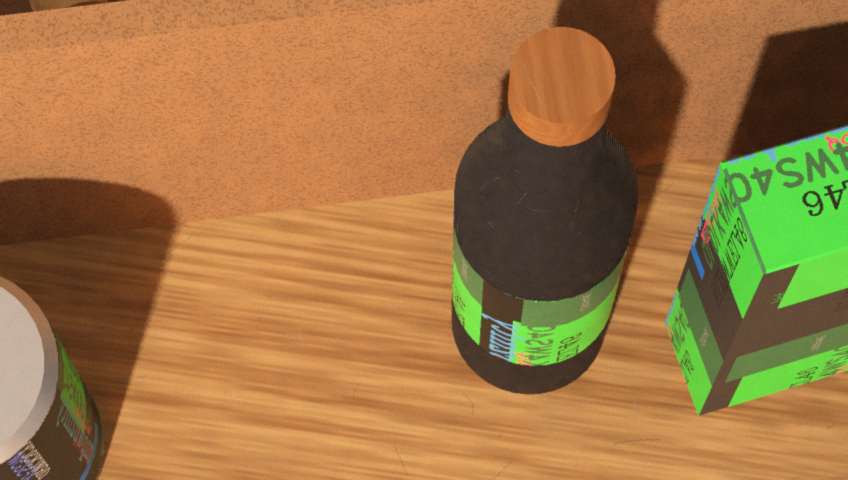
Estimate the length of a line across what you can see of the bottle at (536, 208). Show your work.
True span ≈ 5.8 cm
Endpoints: (454, 188), (630, 232)
Span in the image = √((630 - 454)² + (232 - 188)²) = 181 px
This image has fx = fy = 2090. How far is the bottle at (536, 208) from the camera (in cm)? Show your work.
Depth = focal length · true span / span in the image = 2090 · 5.8 / 181 = 67.0 cm
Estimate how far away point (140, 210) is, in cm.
80.7
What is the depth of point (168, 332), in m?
0.811
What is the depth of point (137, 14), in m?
0.669
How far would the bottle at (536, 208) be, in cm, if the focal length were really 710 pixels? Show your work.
Depth = focal length · true span / span in the image = 710 · 5.8 / 181 = 22.8 cm
